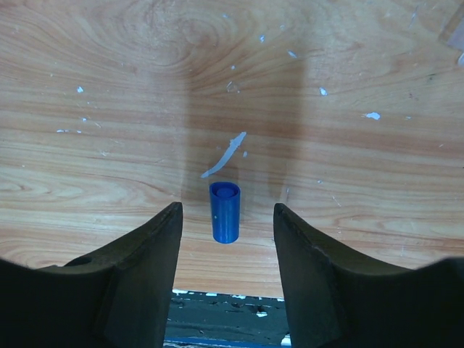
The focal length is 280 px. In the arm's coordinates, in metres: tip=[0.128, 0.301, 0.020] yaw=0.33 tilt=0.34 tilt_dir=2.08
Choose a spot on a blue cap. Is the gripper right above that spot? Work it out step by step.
Blue cap: pixel (225, 193)
Where the gripper would land: (217, 209)
Gap right in the image ≈ 0.004 m
Gap up in the image ≈ 0.011 m
Image right, in the arm's axes = (cos(yaw), sin(yaw)) = (cos(0.33), sin(0.33)) = (0.946, 0.324)
Image up, in the arm's axes = (-sin(yaw), cos(yaw)) = (-0.324, 0.946)
Move = gap right × image right + gap up × image up = 0.004 × (0.946, 0.324) + 0.011 × (-0.324, 0.946) = (0.000, 0.012) m
New position = tip + move = (0.128, 0.301) + (0.000, 0.012) = (0.128, 0.313) m
Distance to move = √(0.000² + 0.012²) = 0.012 m
Lined up (within 0.02 m)? 0.012 < 0.02, so yes
